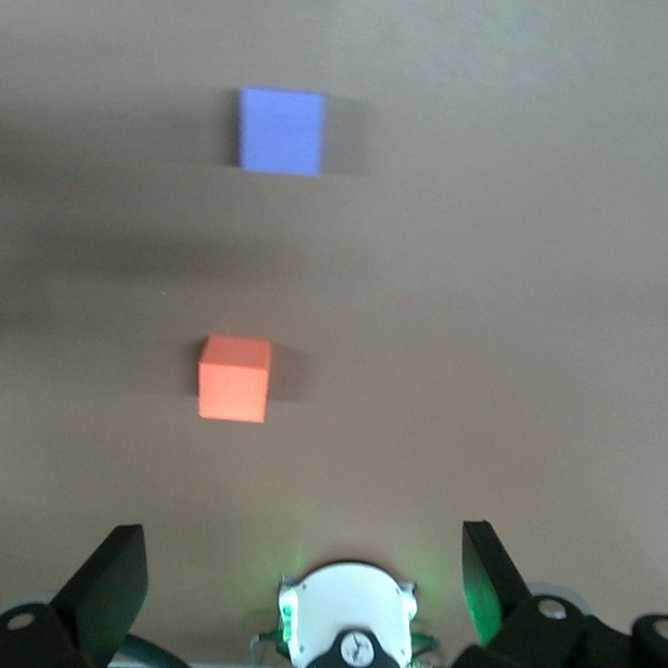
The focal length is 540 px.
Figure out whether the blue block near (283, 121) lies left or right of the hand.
Relative to the gripper, the blue block near (283, 121) is on the left.
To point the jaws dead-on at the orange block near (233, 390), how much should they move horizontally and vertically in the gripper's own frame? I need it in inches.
To center the orange block near (233, 390) on the tool axis, the gripper moves 3.5 inches to the left and 1.3 inches down.
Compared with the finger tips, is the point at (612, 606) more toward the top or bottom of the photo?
The point at (612, 606) is nearer the bottom of the photo than the finger tips.
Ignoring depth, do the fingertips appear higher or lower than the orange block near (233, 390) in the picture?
The fingertips are lower in the picture.
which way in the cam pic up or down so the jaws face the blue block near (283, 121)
As shown by the wrist cam, the gripper reaches the blue block near (283, 121) in aim by moving up.
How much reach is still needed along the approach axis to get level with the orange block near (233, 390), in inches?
The forward distance from the fingertips along the gripper's axis to the orange block near (233, 390) is 13.7 inches.
